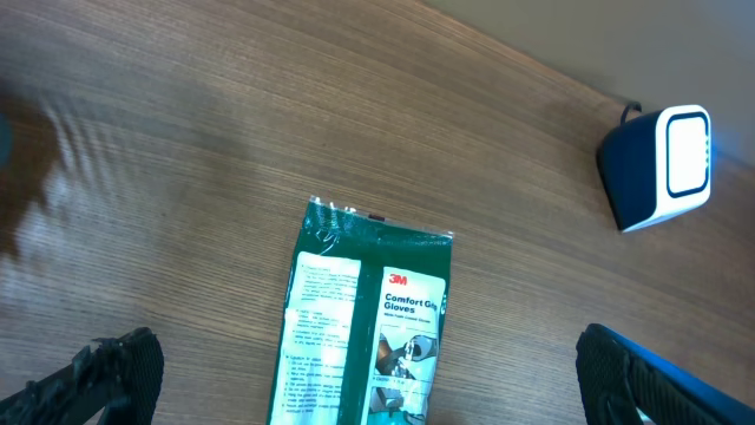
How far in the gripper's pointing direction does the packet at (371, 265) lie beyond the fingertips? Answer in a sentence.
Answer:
Along where the gripper points, the separation between its tips and the packet at (371, 265) is 0.197 meters.
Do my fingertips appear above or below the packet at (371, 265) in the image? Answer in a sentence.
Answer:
In the image, the fingertips are below the packet at (371, 265).
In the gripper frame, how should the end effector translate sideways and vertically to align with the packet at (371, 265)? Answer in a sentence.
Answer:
To line the gripper up with the packet at (371, 265) in its own frame, it should move 0.006 meters to the left and 0.107 meters down.
